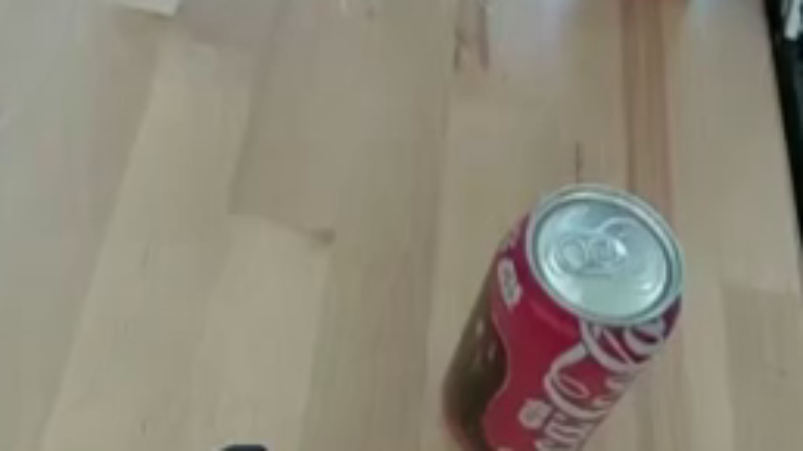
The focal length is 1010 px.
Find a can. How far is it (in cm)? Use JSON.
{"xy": [568, 328], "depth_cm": 32.5}
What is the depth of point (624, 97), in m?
0.551
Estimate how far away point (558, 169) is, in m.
0.512
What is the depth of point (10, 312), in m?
0.400
